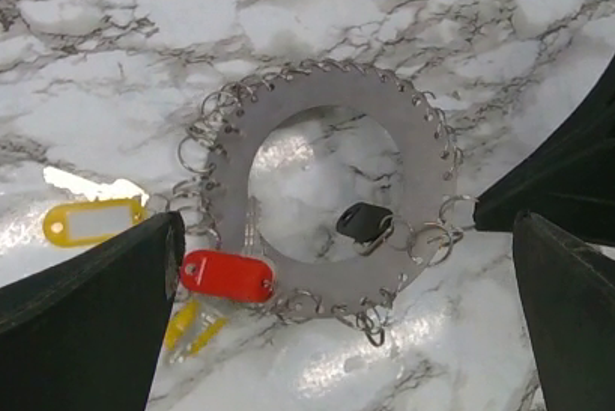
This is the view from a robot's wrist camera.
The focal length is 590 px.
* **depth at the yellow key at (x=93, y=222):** 30 centimetres
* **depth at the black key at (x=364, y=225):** 32 centimetres
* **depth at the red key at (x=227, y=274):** 29 centimetres
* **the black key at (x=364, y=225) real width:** 2 centimetres
